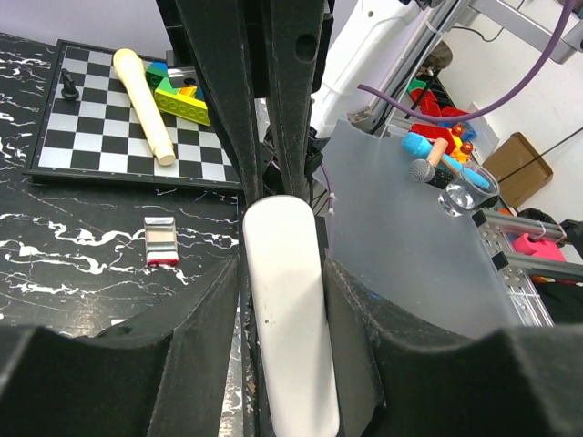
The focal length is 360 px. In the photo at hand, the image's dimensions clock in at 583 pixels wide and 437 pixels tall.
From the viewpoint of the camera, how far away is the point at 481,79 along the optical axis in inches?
110.27

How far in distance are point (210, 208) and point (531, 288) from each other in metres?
0.653

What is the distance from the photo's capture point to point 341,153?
2.466 ft

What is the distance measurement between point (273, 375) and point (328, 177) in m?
0.579

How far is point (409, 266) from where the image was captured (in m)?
0.625

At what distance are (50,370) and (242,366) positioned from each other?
0.420m

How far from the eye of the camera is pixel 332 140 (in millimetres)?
765

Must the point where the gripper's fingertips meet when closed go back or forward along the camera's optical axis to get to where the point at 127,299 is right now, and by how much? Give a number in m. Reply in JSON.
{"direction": "forward", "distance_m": 0.272}

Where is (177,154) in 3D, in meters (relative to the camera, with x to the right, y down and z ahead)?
(-0.168, -0.105, 0.556)

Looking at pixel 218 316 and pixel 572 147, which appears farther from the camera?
pixel 572 147

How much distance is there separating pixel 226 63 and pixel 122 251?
1.280 feet

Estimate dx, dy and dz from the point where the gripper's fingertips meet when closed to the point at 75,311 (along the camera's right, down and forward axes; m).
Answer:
(-0.232, 0.083, 0.245)

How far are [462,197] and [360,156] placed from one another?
0.759ft

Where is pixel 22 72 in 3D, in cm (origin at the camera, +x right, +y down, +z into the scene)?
(-42.6, -24.2, 57.2)

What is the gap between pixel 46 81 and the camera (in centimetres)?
57.8

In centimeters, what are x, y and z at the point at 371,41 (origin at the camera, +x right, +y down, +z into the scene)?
(10.3, -21.5, 42.3)

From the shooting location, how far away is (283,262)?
130mm

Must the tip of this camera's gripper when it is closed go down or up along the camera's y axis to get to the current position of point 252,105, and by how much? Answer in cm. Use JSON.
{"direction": "up", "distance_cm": 6.2}

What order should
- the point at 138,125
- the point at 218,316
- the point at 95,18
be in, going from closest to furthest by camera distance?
1. the point at 218,316
2. the point at 138,125
3. the point at 95,18

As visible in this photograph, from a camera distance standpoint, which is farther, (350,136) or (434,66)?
(434,66)

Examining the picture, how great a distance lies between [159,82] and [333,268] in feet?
1.919

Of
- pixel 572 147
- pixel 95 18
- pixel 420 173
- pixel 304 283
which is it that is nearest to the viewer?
pixel 304 283

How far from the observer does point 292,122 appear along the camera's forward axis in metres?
0.139

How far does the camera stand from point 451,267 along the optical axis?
0.664 metres

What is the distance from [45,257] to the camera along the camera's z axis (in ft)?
1.367

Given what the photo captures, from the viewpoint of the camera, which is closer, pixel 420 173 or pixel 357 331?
pixel 357 331

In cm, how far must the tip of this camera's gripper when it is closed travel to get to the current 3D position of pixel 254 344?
33.1
